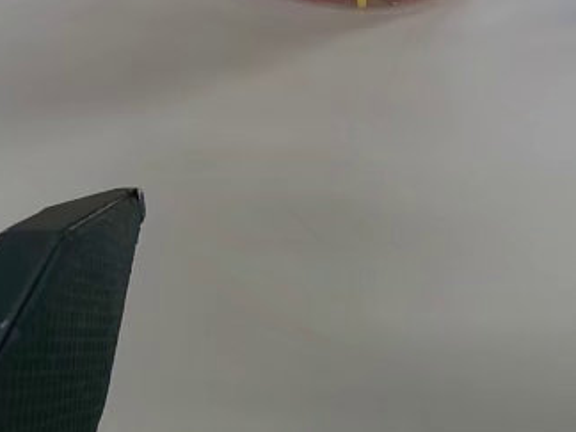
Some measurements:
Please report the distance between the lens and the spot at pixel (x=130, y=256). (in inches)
3.8 in
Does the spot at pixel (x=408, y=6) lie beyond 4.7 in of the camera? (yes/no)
yes
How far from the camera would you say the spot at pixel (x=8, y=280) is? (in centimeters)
7.0 cm
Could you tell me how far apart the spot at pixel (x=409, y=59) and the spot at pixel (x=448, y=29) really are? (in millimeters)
23 mm
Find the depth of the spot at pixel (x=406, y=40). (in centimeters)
26.5 cm
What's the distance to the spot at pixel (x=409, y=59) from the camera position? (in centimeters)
26.1 cm
